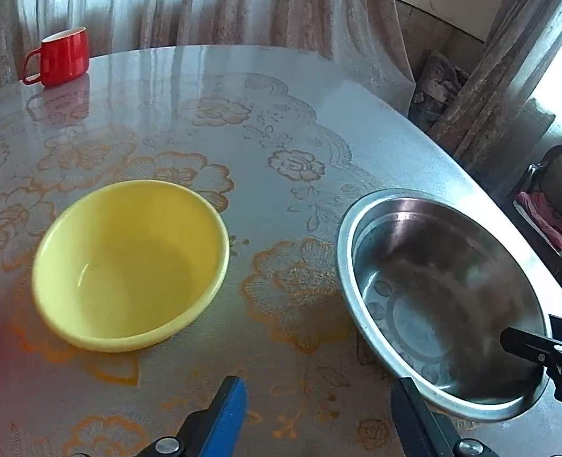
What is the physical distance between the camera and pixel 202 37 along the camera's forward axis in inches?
55.24

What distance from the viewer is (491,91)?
1.710 metres

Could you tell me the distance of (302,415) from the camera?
0.152m

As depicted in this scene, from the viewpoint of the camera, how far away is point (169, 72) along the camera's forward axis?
447mm

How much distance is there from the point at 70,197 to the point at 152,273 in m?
0.122

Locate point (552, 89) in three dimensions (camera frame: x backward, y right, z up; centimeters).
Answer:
(-139.3, 166.0, 103.7)

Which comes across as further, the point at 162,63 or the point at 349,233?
the point at 162,63

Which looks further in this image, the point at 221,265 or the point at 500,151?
the point at 500,151

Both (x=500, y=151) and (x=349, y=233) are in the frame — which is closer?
(x=349, y=233)

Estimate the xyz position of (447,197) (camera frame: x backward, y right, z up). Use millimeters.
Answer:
(-351, 196, 45)

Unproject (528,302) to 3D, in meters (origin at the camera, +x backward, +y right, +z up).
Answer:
(-0.183, 0.182, -0.046)

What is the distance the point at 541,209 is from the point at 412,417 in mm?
2012

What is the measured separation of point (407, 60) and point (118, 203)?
1933mm

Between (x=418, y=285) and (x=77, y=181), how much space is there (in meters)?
0.303

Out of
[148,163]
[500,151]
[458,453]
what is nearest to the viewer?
[458,453]

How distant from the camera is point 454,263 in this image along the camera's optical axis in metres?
0.228

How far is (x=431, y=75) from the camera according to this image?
6.843 ft

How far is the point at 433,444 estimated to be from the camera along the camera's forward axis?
0.063 m

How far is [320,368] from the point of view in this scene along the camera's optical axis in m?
0.175

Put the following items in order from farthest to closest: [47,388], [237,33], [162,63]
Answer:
1. [237,33]
2. [162,63]
3. [47,388]

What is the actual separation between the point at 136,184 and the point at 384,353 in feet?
0.579

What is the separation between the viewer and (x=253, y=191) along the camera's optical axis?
27.5 cm

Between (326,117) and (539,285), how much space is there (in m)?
0.344
